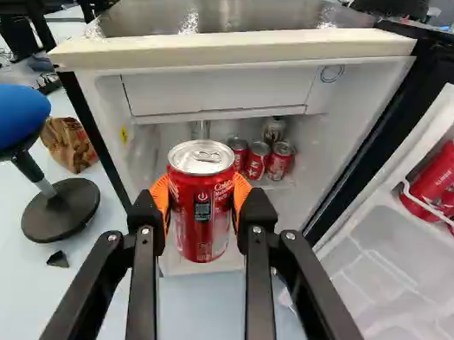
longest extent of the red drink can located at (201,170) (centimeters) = 10.3
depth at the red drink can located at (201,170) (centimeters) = 14.6
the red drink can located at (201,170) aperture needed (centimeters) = 4.6
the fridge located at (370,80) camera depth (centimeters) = 30.5
